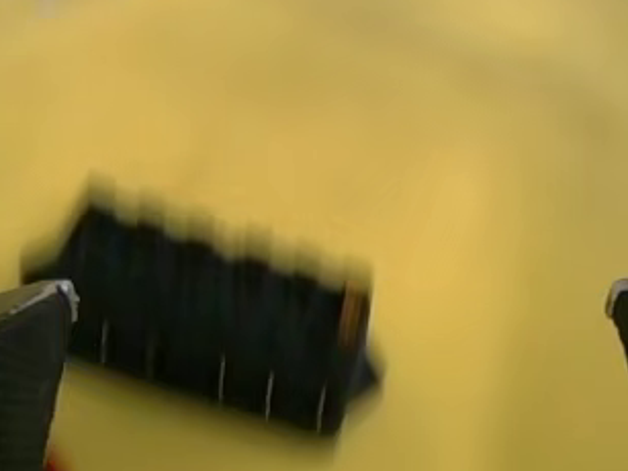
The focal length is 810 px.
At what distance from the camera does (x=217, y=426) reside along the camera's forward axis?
0.237 metres

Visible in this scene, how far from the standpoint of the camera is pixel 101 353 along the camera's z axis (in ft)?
0.731

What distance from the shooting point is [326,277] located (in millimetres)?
240

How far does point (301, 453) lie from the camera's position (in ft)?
0.778

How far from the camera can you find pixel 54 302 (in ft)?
0.314

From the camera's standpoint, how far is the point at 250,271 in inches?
9.28

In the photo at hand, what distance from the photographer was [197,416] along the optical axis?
0.784ft

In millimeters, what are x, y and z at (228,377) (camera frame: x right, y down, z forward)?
(-24, 39, 223)

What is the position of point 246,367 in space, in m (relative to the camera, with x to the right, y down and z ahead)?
(-0.019, 0.036, 0.223)

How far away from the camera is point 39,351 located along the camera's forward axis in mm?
90

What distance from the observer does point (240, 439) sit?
0.236 meters
